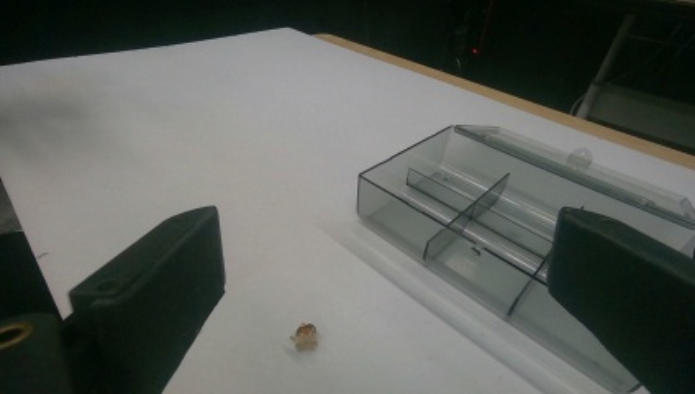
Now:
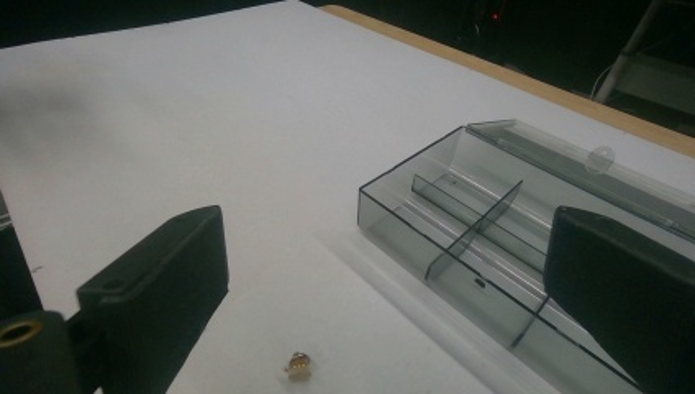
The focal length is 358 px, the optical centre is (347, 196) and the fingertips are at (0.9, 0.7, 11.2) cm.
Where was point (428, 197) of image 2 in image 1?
[423, 190]
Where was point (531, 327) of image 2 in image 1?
[525, 293]
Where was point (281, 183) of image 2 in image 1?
[280, 179]
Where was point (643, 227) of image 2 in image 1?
[623, 210]
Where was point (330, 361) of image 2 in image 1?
[335, 333]
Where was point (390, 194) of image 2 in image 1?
[388, 184]
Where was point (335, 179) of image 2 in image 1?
[331, 176]
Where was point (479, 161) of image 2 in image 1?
[467, 162]
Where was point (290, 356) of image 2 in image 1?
[297, 326]
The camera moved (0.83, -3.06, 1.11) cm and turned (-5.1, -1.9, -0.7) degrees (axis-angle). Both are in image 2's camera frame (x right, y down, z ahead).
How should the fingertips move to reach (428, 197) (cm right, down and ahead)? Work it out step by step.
Same point in image 1: (423, 190)
Lens distortion: small
With the camera's turn undone = (423, 190) rotated by (5.1, 1.9, 0.7) degrees = (436, 159)
Parallax in y = 159 − 197 = -38 px
Pixels from centre = 159 − 196 = -37 px
Depth = (focal length × move down − pixels from centre × move ahead) / parallax = (358 × (-3.06) − (-37) × 1.11) / (-38) = (-1095.48 − (-41.07)) / (-38) = -1054.41 / (-38) = 27.7 cm
Right of the camera = (x − centre x) × depth / focal length = (428 − 347) × 27.7 / 358 = 6.3 cm
Down from the camera = (y − centre y) × depth / focal length = (197 − 196) × 27.7 / 358 = 0.1 cm
Offset = (right, down, depth) − fingertips = (6.3, 0.1, 27.7) − (0.9, 0.7, 11.2) = (5.4, -0.6, 16.5) cm
Between the fingers? no
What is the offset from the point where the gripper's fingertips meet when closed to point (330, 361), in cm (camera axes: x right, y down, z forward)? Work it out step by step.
Same point in image 1: (335, 333)
Lens distortion: small
With the camera's turn undone = (335, 333) rotated by (5.1, 1.9, 0.7) degrees = (346, 297)
Parallax in y = 297 − 361 = -64 px
Pixels from centre = 297 − 196 = 101 px
Depth = (focal length × move down − pixels from centre × move ahead) / parallax = (358 × (-3.06) − 101 × 1.11) / (-64) = (-1095.48 − 112.11) / (-64) = -1207.59 / (-64) = 18.9 cm
Right of the camera = (x − centre x) × depth / focal length = (330 − 347) × 18.9 / 358 = -0.9 cm
Down from the camera = (y − centre y) × depth / focal length = (361 − 196) × 18.9 / 358 = 8.7 cm
Offset = (right, down, depth) − fingertips = (-0.9, 8.7, 18.9) − (0.9, 0.7, 11.2) = (-1.8, 8.0, 7.7) cm
Between the fingers? no
